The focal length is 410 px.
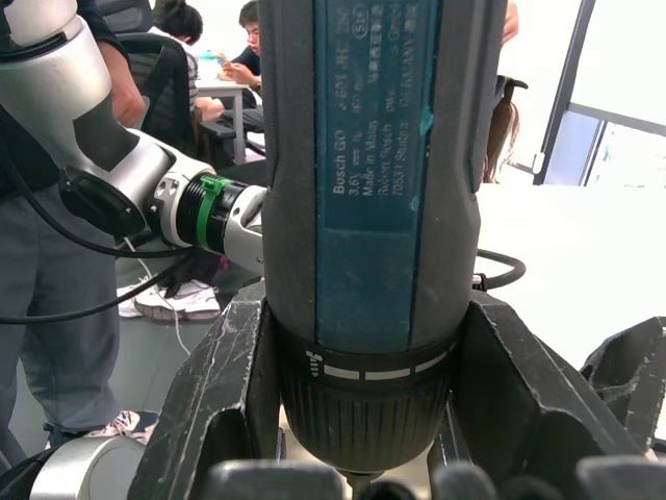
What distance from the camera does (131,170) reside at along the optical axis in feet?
0.933

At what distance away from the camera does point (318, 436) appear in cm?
8.2

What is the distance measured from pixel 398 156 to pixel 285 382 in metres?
0.050

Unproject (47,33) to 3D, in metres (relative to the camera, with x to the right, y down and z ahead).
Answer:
(-0.165, -0.123, 0.232)

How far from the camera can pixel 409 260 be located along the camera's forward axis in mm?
62

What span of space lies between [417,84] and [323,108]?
1.4cm

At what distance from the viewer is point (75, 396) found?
0.862 meters

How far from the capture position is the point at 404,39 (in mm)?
55

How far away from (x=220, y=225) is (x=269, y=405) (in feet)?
0.736

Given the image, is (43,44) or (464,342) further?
(43,44)

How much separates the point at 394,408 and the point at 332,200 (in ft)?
0.132

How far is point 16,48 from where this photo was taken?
228mm

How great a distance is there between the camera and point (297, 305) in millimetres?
69

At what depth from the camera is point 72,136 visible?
26.3 centimetres

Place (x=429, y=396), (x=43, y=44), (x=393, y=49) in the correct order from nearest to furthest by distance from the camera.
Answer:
1. (x=393, y=49)
2. (x=429, y=396)
3. (x=43, y=44)

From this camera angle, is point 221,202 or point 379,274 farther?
point 221,202

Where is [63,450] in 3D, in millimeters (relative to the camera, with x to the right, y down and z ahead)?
(-188, 141, 279)

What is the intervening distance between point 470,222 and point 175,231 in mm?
265

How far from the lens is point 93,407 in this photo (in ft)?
2.925

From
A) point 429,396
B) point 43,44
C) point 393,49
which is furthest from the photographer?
point 43,44

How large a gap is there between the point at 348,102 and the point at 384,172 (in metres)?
0.011

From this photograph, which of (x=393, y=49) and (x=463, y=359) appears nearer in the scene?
(x=393, y=49)

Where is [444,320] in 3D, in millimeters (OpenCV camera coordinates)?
(19, 12, 69)
